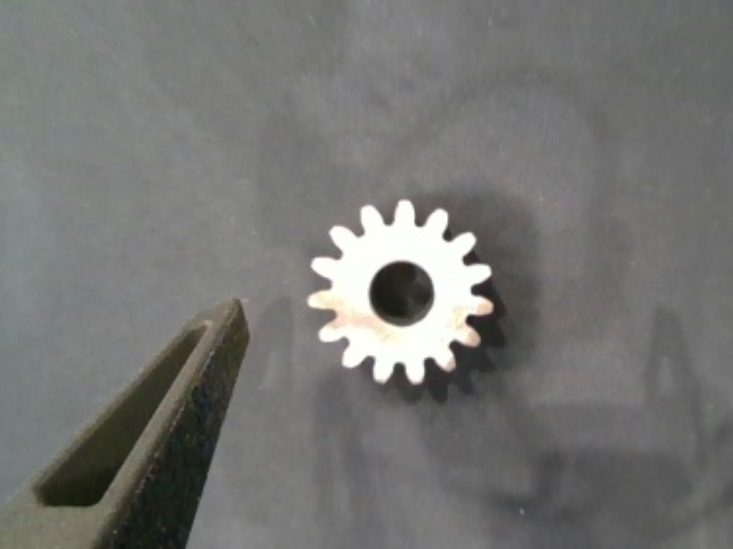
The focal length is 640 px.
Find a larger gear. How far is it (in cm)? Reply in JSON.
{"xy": [397, 295], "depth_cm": 16.4}
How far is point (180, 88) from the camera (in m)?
0.161
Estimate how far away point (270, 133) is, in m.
0.164
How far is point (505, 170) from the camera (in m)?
0.169
